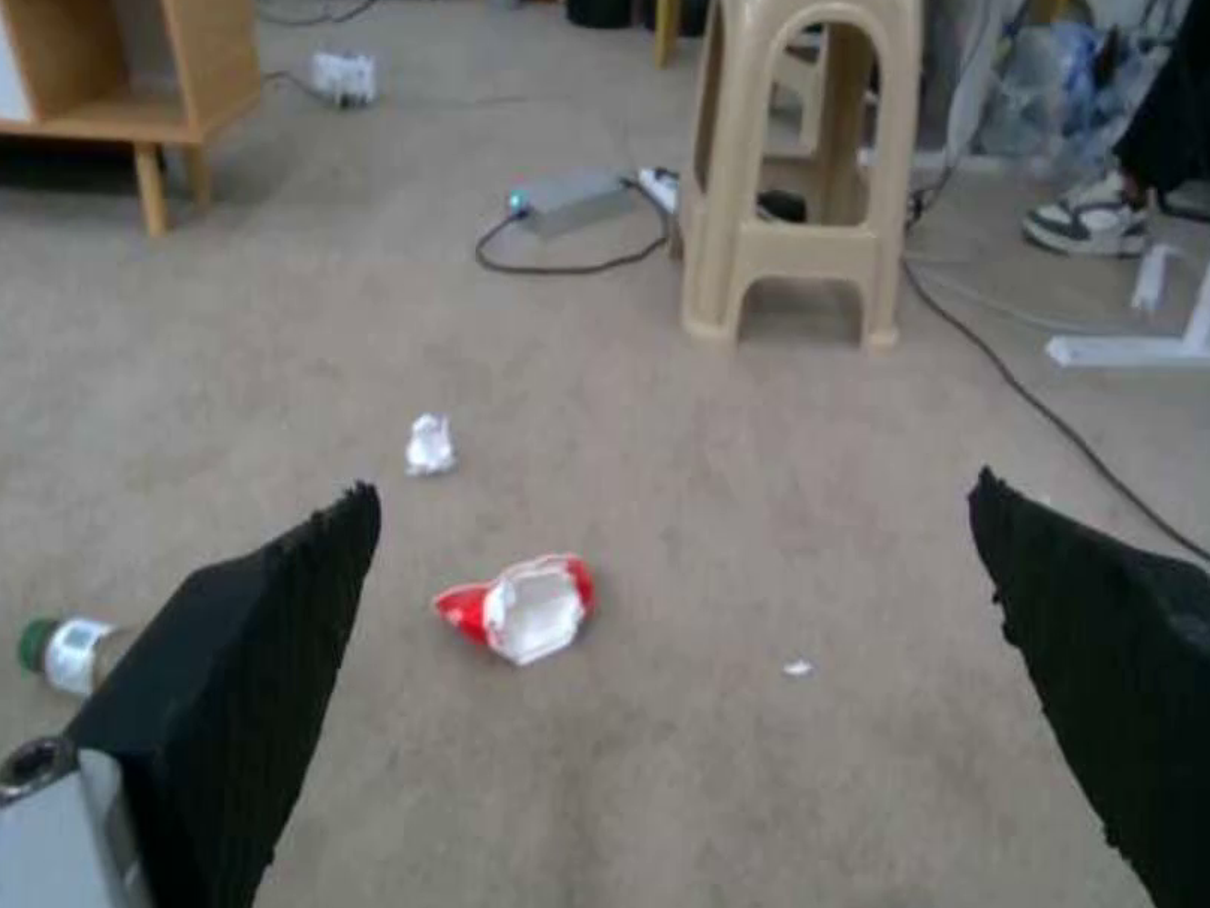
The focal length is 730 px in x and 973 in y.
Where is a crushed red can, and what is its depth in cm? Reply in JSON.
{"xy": [527, 615], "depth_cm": 72.6}
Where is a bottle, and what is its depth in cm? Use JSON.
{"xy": [74, 652], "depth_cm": 65.3}
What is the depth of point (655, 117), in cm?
225.3
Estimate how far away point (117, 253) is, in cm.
135.0
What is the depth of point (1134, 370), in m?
1.251
